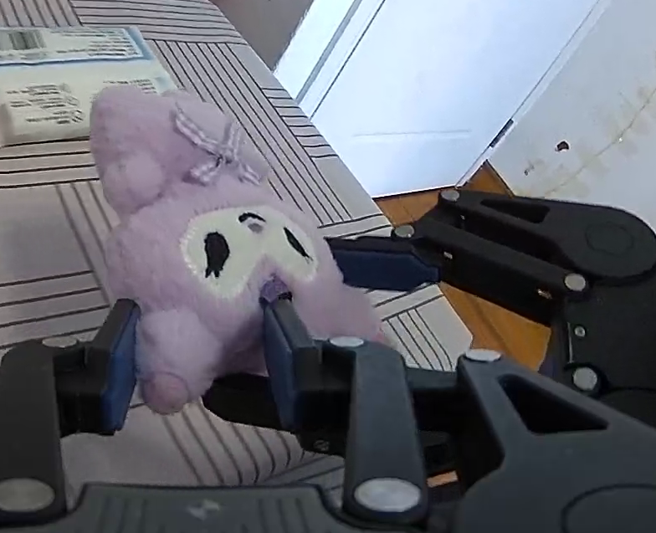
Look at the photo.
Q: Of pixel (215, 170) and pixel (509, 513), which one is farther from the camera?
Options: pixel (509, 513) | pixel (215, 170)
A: pixel (215, 170)
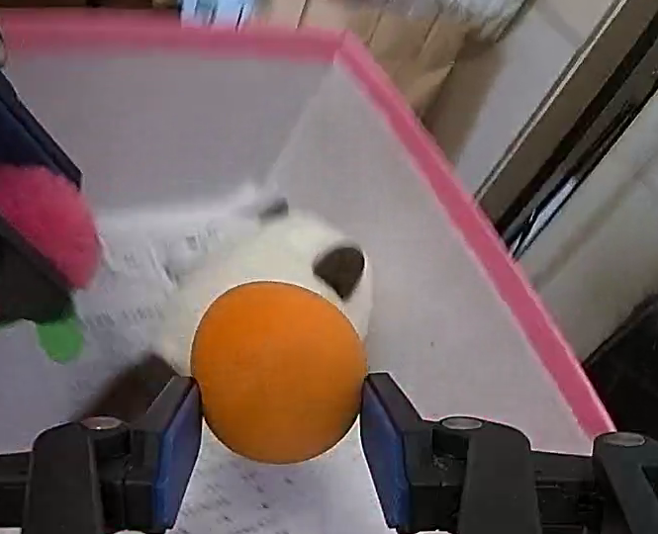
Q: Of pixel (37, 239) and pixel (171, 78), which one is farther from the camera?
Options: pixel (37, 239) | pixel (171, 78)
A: pixel (171, 78)
